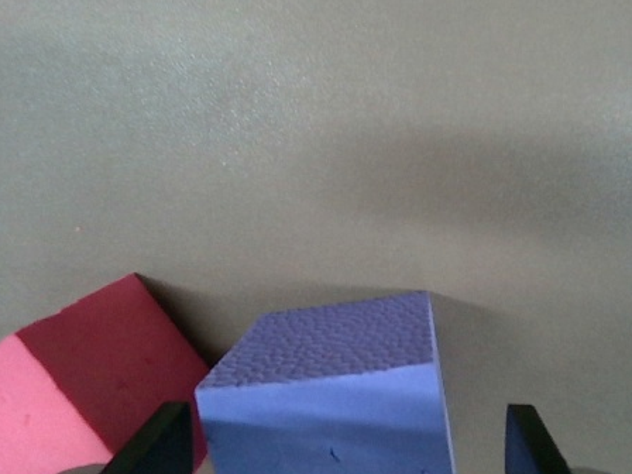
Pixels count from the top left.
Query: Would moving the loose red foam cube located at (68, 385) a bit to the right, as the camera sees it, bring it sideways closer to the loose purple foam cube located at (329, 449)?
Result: Yes
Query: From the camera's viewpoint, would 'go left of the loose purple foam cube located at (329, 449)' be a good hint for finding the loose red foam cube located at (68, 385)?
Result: Yes
